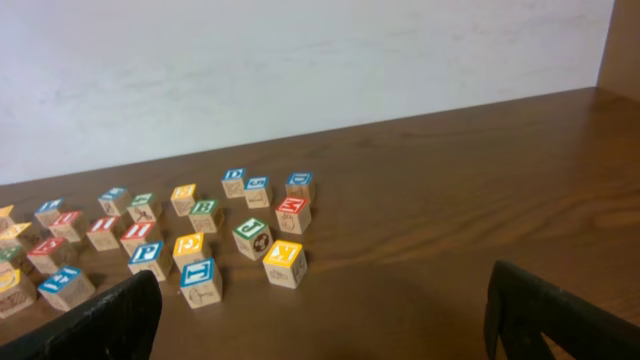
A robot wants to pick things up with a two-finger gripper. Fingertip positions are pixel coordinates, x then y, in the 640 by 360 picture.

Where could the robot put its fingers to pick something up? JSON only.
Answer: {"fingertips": [[178, 296], [233, 280]]}

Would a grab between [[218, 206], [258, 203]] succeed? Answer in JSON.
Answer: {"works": false, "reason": "finger_hits_object"}

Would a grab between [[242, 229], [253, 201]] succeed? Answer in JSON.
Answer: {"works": false, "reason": "finger_hits_object"}

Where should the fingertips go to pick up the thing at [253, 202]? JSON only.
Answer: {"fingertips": [[242, 199], [280, 196]]}

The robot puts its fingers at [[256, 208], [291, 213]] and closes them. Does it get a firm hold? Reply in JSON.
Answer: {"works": false, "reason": "finger_hits_object"}

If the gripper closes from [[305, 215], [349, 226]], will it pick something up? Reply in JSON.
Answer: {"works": false, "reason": "finger_hits_object"}

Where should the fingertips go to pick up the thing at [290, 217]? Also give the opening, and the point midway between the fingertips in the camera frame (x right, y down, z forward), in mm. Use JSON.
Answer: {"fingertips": [[274, 217], [316, 228]], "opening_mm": 60, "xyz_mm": [-26, 52, 382]}

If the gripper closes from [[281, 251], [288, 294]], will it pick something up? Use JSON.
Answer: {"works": true}

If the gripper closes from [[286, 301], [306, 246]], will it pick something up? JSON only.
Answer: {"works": true}

